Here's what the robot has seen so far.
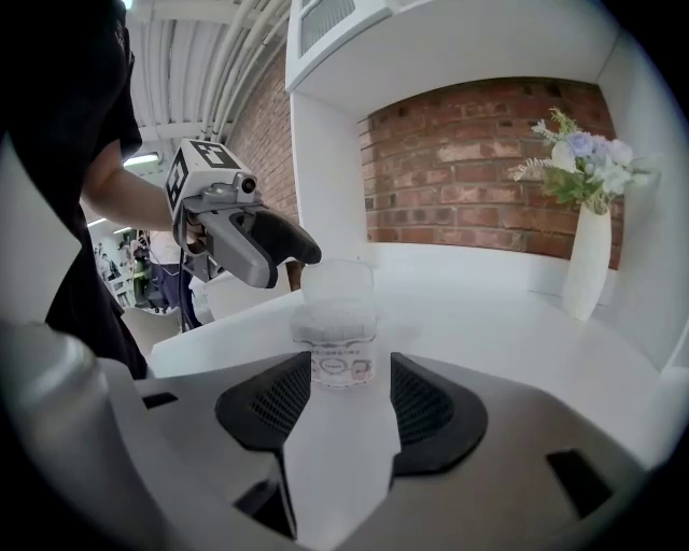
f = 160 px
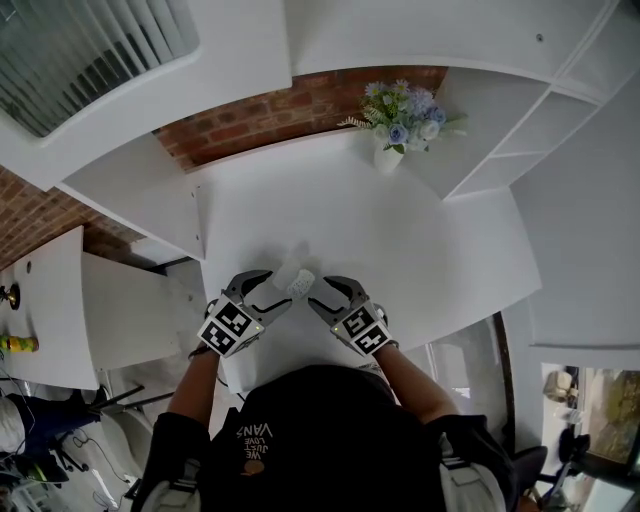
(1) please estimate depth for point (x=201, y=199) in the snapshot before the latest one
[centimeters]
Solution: 11.7 cm
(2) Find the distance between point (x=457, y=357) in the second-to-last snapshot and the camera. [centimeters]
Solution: 15.0 cm
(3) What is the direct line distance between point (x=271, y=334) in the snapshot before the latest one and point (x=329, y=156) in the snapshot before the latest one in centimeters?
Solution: 43.7 cm
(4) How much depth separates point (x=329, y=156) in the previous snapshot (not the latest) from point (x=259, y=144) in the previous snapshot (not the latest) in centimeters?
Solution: 68.6 cm
